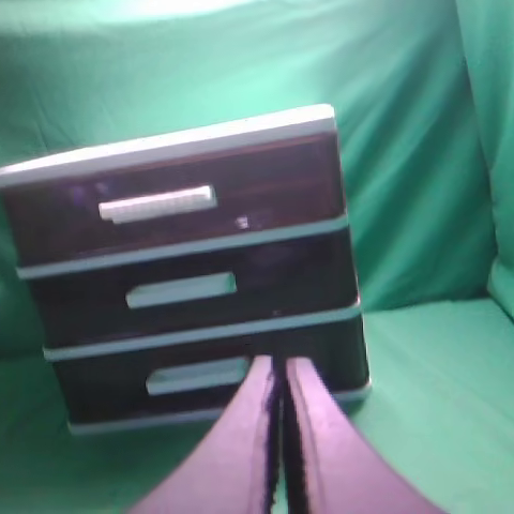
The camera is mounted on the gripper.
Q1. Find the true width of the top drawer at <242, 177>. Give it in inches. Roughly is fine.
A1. 4 inches

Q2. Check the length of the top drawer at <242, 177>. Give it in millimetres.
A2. 314 millimetres

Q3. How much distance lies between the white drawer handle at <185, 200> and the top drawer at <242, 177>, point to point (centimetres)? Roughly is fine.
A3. 6 centimetres

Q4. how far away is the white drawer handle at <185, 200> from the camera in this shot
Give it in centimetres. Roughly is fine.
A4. 48 centimetres

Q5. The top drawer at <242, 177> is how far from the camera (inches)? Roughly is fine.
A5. 19 inches

